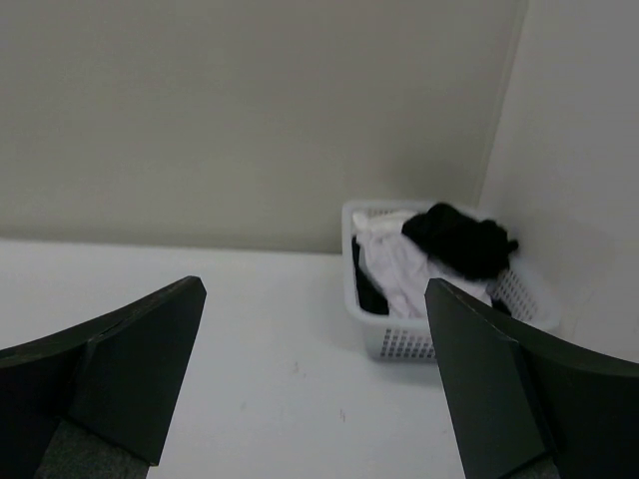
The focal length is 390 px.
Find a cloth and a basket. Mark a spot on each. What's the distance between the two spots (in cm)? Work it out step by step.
Cloth: at (473, 246), depth ≈ 56.4 cm
Basket: at (391, 338), depth ≈ 49.4 cm
Gap across the image ≈ 17.2 cm
Depth gap = 56.4 − 49.4 = 7.0 cm
Distance = √(gap across the image² + depth gap²) = √(17.2² + 7.0²) = 18.6 cm
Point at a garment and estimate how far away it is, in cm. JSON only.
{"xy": [366, 224], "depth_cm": 68.8}
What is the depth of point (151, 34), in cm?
60.4
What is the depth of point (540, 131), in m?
0.55
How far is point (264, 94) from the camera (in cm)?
65.2
